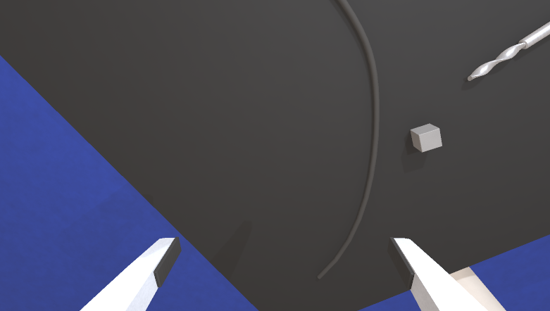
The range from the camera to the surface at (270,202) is 35.8 centimetres.
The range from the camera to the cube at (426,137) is 28.3 centimetres.
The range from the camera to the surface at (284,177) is 34.2 centimetres.
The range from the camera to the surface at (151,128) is 32.8 centimetres.
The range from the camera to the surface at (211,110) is 31.3 centimetres.
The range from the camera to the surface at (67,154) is 130.7 centimetres.
